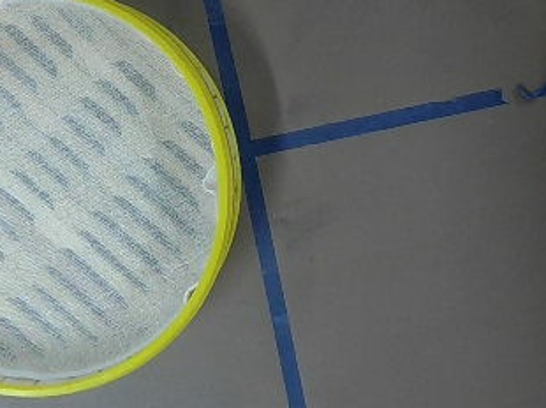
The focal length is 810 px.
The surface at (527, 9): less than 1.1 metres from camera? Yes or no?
Yes.
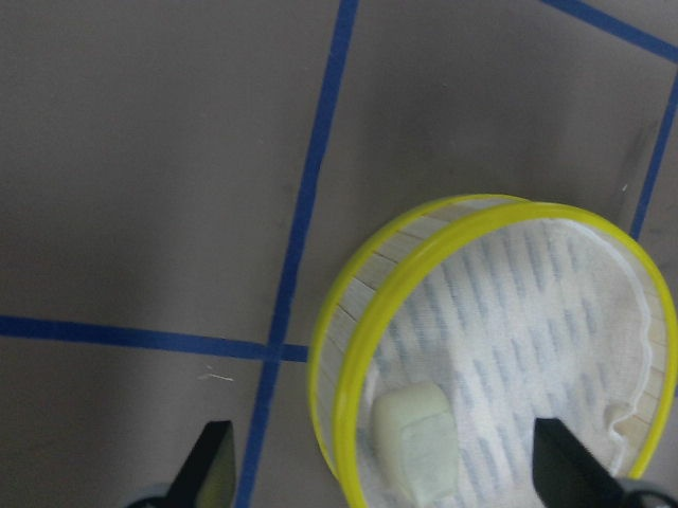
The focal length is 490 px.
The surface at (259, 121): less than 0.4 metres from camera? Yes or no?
Yes.
